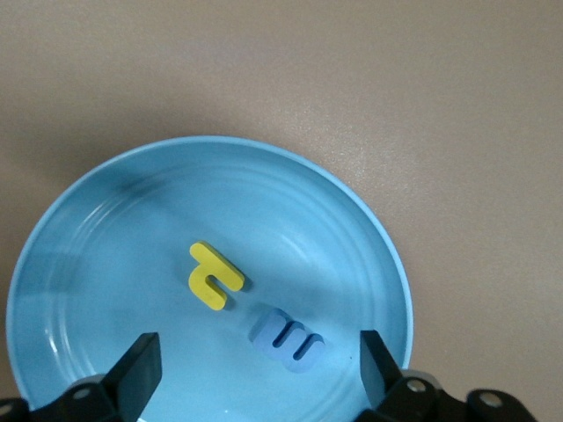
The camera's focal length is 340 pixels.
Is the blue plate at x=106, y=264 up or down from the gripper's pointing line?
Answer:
up
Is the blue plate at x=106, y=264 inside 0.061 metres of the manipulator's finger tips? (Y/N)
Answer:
N
